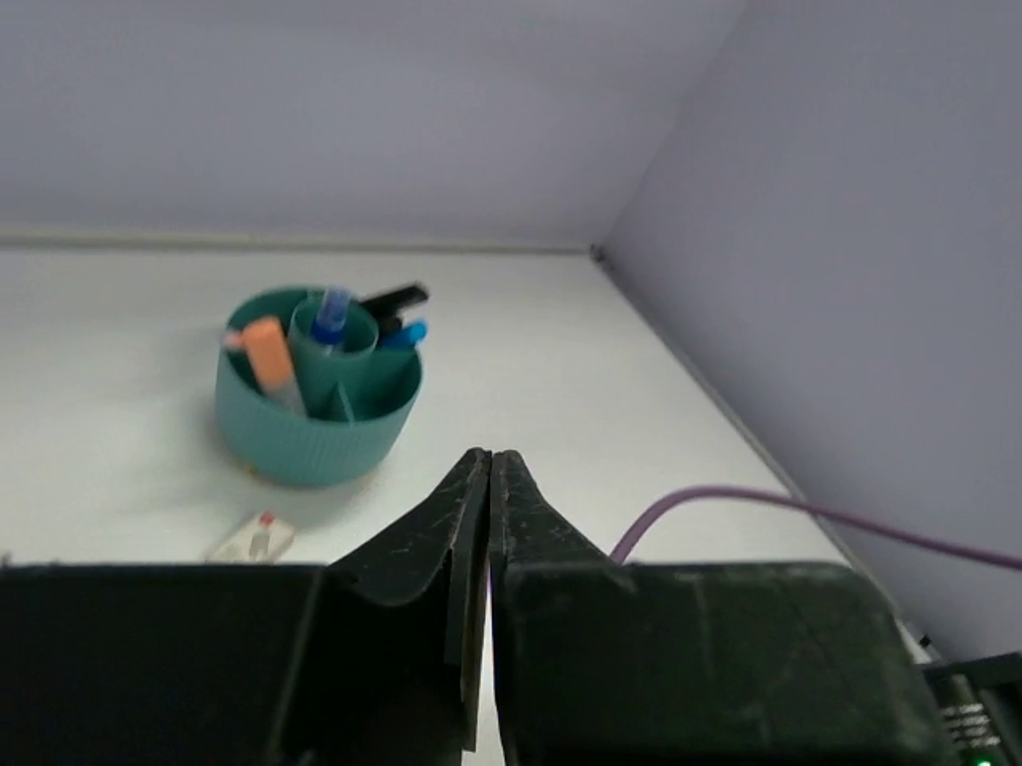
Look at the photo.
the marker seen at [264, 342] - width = 24 millimetres.
